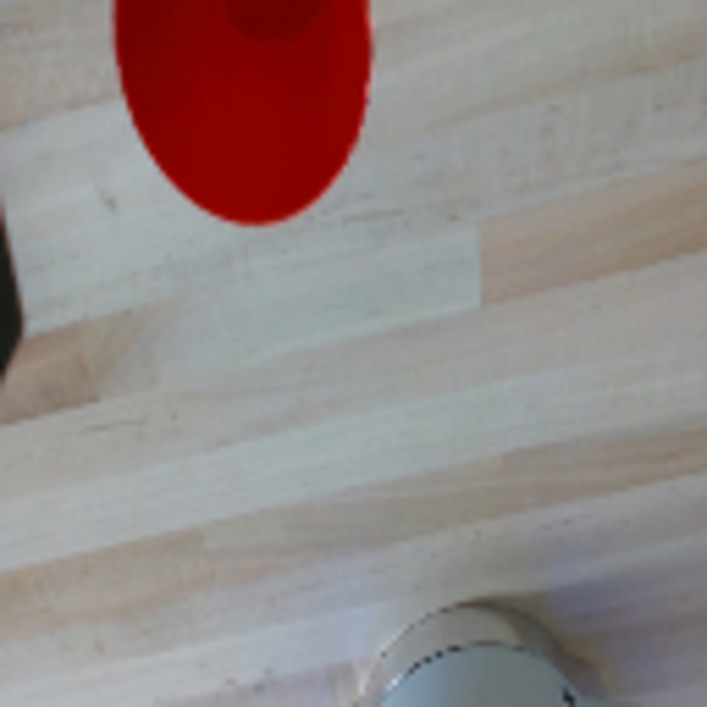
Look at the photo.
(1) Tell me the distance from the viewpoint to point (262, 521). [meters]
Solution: 0.361 meters or so.
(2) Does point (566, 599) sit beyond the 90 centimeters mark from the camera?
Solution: no
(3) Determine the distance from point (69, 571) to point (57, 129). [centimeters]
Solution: About 18.6 centimeters.
